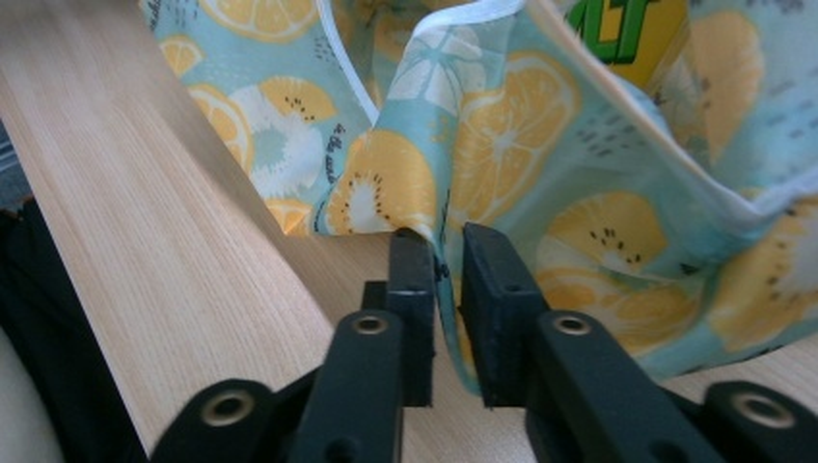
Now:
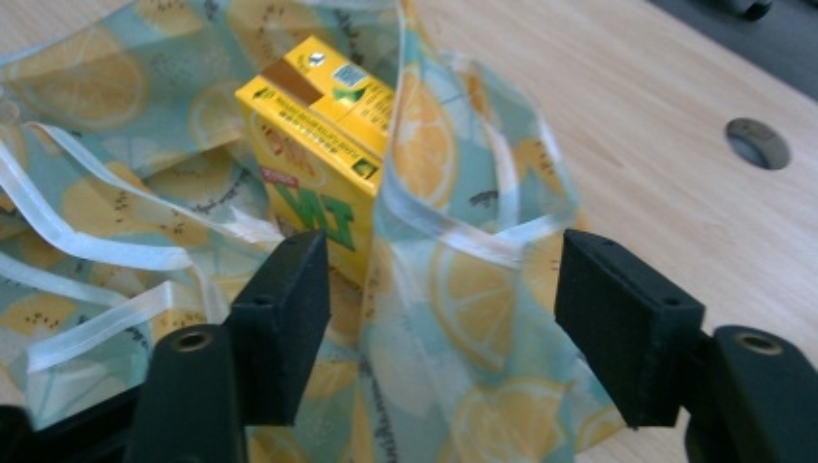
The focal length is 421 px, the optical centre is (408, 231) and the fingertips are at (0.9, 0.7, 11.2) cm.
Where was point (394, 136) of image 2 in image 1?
out of view
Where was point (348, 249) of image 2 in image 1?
[620, 65]
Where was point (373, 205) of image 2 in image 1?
out of view
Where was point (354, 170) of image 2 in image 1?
out of view
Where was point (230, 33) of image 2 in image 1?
out of view
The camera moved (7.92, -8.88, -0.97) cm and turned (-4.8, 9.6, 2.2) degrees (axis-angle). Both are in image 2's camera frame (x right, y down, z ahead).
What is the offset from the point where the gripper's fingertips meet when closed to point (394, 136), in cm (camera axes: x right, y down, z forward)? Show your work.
In image 1: out of view, so can't triangulate
Depth ≈ 13.6 cm
Right of the camera = (x - centre x) · depth / focal length = (394 - 408) · 13.6 / 421 = -0.5 cm
Down from the camera = (y - centre y) · depth / focal length = (136 - 231) · 13.6 / 421 = -3.1 cm
Offset = (right, down, depth) - fingertips = (-0.5, -3.1, 13.6) - (0.9, 0.7, 11.2) = (-1.4, -3.8, 2.4) cm
Between the fingers? no
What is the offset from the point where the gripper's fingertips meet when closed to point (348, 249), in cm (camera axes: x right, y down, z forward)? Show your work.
In image 1: (620, 65)
Lens distortion: small
Without the rotation = (620, 65) rotated by (4.8, -9.6, -2.2) degrees = (537, 29)
Shift in y = 29 - 249 = -220 px
Pixels from centre = 29 - 231 = -202 px
Depth = (focal length · move down - pixels from centre · move ahead) / shift = (421 · (-8.88) - (-202) · (-0.97)) / (-220) = (-3738.48 - 195.94) / (-220) = -3934.42 / (-220) = 17.9 cm
Right of the camera = (x - centre x) · depth / focal length = (348 - 408) · 17.9 / 421 = -2.6 cm
Down from the camera = (y - centre y) · depth / focal length = (249 - 231) · 17.9 / 421 = 0.8 cm
Offset = (right, down, depth) - fingertips = (-2.6, 0.8, 17.9) - (0.9, 0.7, 11.2) = (-3.5, 0.1, 6.7) cm
Between the fingers? no
